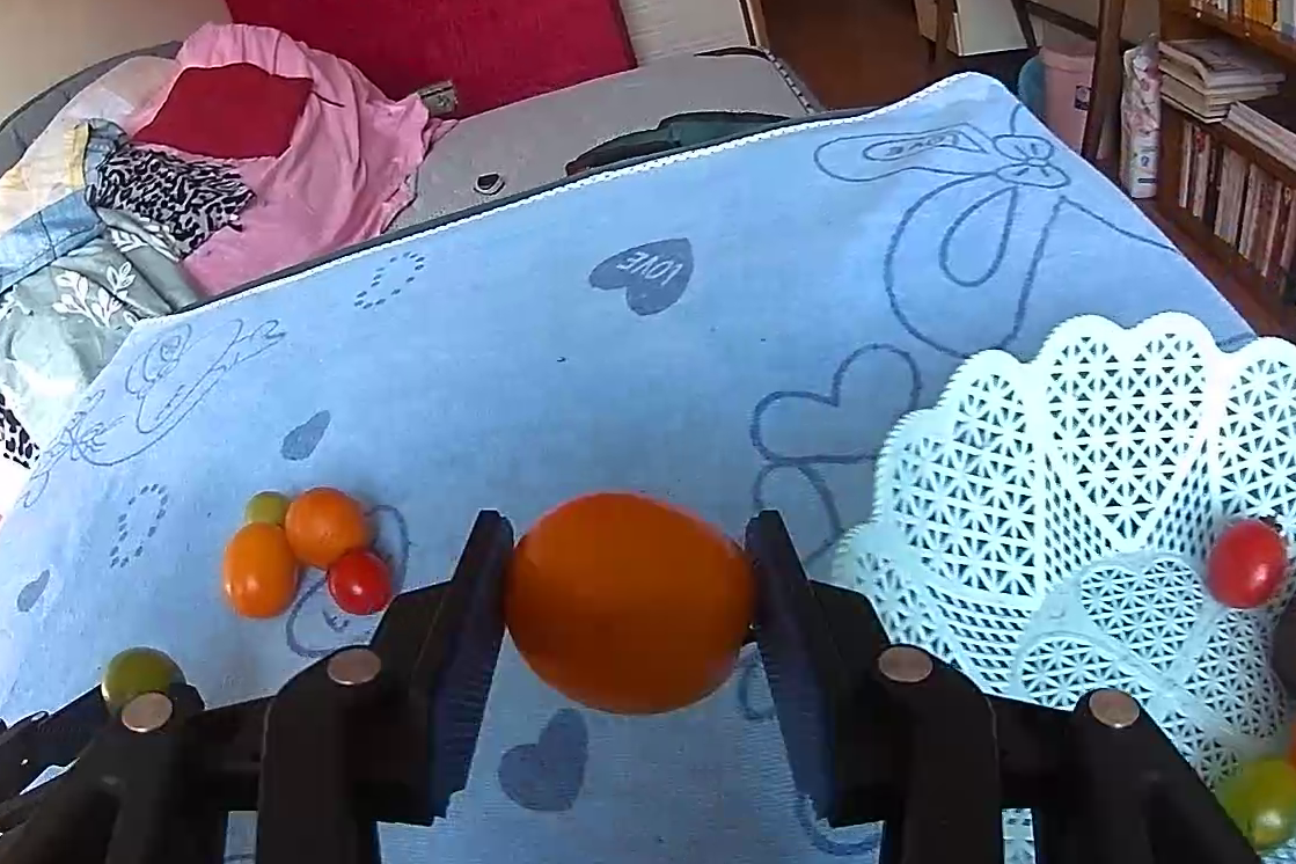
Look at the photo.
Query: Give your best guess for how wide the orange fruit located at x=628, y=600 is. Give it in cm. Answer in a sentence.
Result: Side to side, the width of the orange fruit located at x=628, y=600 is about 3.8cm.
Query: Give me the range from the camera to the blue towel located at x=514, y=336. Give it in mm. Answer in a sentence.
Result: The blue towel located at x=514, y=336 appears at a camera distance of 394mm.
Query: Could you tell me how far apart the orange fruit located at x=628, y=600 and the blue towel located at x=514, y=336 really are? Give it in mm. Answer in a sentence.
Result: The straight-line distance between the orange fruit located at x=628, y=600 and the blue towel located at x=514, y=336 is 303mm.
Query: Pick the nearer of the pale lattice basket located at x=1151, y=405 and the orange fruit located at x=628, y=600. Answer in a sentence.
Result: Depth-wise, of the pale lattice basket located at x=1151, y=405 and the orange fruit located at x=628, y=600, the nearer is the orange fruit.
